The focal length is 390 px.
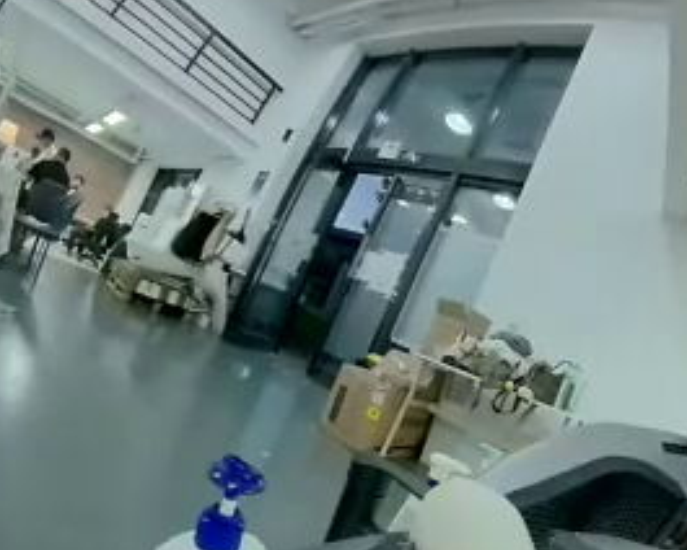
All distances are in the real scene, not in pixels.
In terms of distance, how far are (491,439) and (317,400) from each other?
1530 millimetres

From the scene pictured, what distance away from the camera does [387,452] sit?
2360 millimetres

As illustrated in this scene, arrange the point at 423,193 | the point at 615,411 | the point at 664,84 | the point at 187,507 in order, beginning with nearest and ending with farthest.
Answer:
the point at 187,507 < the point at 615,411 < the point at 664,84 < the point at 423,193

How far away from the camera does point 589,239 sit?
2481mm

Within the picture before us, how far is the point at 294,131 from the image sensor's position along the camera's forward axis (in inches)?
216.96

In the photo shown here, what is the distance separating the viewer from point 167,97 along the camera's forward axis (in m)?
5.330

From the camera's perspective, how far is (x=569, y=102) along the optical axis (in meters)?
3.025

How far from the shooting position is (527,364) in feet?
6.421

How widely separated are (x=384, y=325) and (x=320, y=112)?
333.5 centimetres

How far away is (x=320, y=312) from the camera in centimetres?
442.5

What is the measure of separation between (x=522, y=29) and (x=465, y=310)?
3.493 m

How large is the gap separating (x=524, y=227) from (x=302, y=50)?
532.6cm

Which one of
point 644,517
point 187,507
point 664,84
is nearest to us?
point 644,517

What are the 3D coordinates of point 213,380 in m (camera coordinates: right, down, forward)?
(-0.937, 0.711, 2.813)

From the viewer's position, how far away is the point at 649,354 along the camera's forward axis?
1945mm

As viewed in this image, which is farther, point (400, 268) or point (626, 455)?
point (400, 268)

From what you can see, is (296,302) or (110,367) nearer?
(110,367)

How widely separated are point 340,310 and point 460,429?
2084 mm

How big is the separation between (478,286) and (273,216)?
2.533 m

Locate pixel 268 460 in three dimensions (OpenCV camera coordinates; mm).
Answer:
(-400, 873, 1835)

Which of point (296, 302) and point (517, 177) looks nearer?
point (517, 177)

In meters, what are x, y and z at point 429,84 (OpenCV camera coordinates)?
(0.962, -2.455, 4.833)

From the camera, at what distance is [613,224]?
240.7 cm
